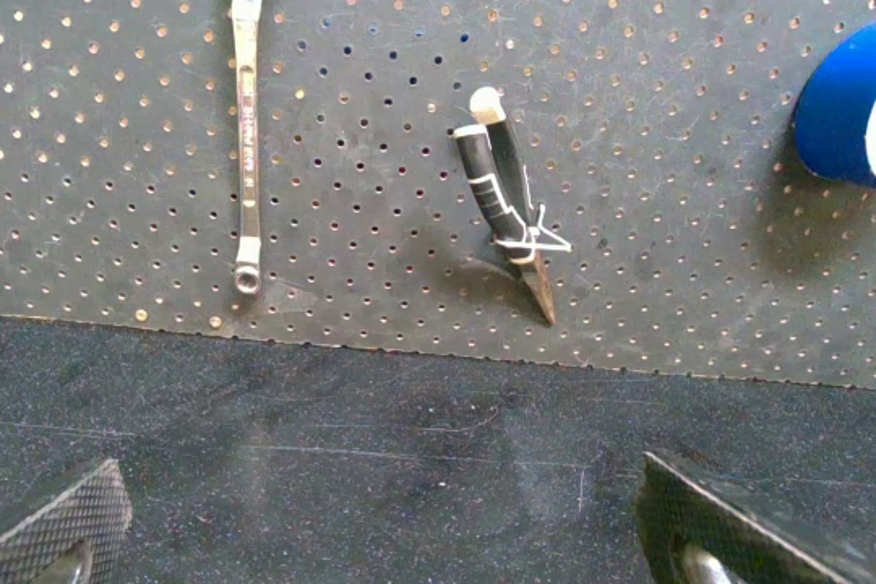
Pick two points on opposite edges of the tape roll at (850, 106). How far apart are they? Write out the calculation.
Actual span ≈ 7.7 cm
Edges: (844, 39), (844, 180)
Apparent span = 180 - 39 = 141 px
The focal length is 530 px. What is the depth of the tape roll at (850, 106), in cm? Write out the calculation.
Distance = focal length × actual span / apparent span = 530 × 7.7 / 141 = 28.9 cm
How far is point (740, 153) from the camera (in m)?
0.319
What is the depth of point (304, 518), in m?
0.258
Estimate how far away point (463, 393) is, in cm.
34.8
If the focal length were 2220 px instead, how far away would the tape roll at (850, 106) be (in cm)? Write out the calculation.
Distance = focal length × actual span / apparent span = 2220 × 7.7 / 141 = 121.2 cm
